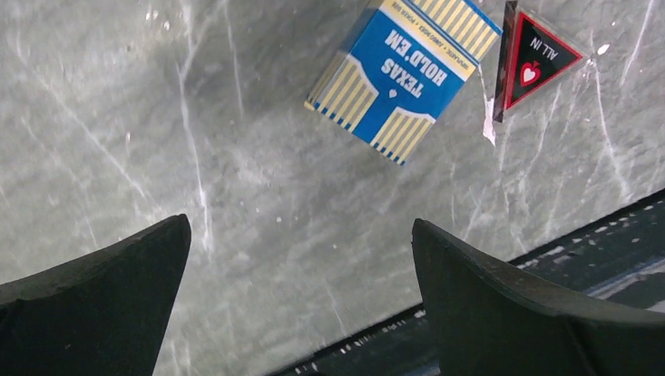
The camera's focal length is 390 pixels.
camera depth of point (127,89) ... 19.6 centimeters.
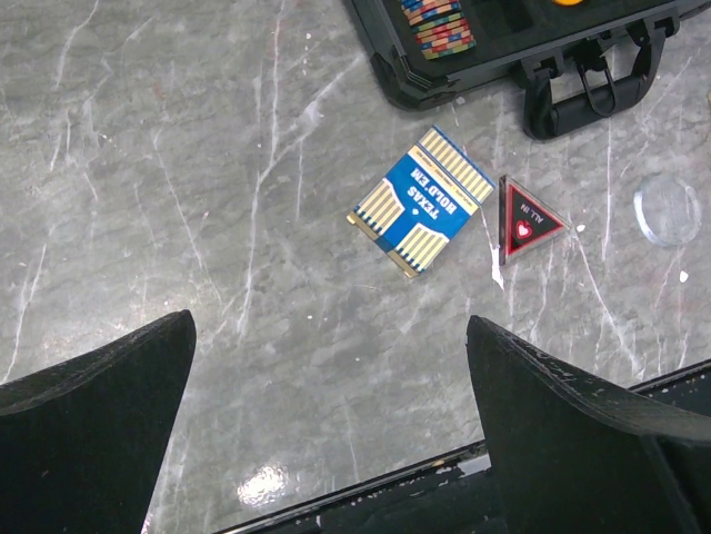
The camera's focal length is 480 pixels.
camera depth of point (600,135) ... 41.2 centimeters.
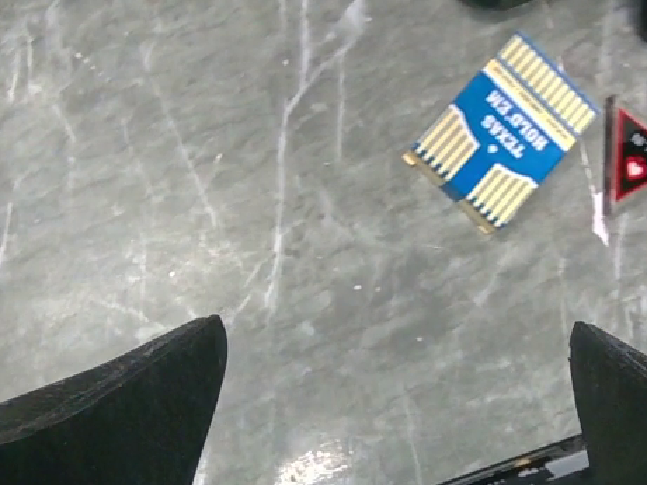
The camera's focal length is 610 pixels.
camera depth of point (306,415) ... 32.4 centimeters.
